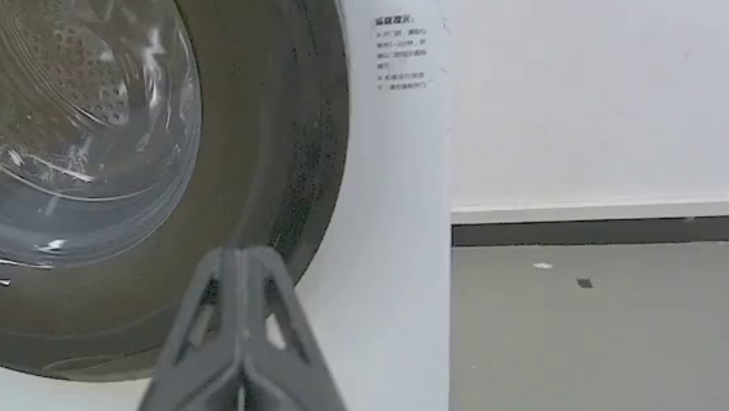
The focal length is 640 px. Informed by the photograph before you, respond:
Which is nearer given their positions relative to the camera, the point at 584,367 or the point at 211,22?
the point at 211,22

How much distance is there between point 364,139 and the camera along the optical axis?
42.9cm

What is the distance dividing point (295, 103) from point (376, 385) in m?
0.267

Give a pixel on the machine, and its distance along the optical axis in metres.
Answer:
(402, 199), 0.450 metres

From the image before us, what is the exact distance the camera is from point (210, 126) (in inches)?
16.19

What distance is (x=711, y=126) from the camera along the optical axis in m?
0.966

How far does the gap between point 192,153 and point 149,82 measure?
0.062 m

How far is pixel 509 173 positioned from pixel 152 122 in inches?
25.47

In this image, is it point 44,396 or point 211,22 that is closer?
point 211,22

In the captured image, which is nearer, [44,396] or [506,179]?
[44,396]

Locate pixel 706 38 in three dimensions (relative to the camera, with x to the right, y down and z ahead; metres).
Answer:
(0.427, -0.212, 0.912)

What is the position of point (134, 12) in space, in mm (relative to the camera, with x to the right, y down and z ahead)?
(-159, -136, 427)

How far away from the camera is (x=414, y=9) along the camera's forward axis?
1.275 ft

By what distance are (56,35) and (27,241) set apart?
0.180 m

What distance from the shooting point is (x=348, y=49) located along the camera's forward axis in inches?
15.68

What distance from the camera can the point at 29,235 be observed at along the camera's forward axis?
50.5 centimetres

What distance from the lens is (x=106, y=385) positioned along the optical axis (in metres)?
0.550

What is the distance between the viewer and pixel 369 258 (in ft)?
1.558
